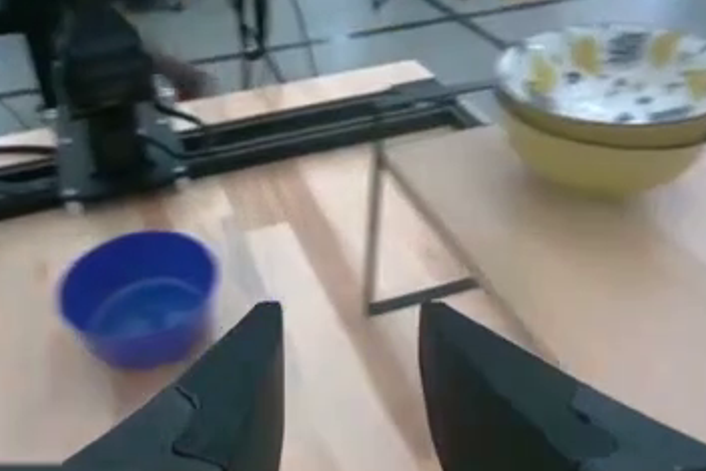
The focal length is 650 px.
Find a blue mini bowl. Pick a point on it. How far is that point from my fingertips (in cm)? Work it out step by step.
Where the fingertips would meet: at (353, 323), depth ~ 10.9 cm
Blue mini bowl: at (137, 287), depth ~ 53.6 cm
Ahead = object depth - fingertip depth = 53.6 - 10.9 = 42.7 cm
Right of the fingertips ~ -13.6 cm
Down from the fingertips ~ 4.3 cm
Distance = sqrt(ahead**2 + right**2 + down**2) = sqrt(42.7**2 + (-13.6)**2 + 4.3**2) = 45.0 cm
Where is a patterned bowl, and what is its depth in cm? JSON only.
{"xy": [614, 85], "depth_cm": 38.1}
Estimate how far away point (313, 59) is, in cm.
301.1
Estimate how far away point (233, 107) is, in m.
0.798
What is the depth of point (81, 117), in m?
0.612
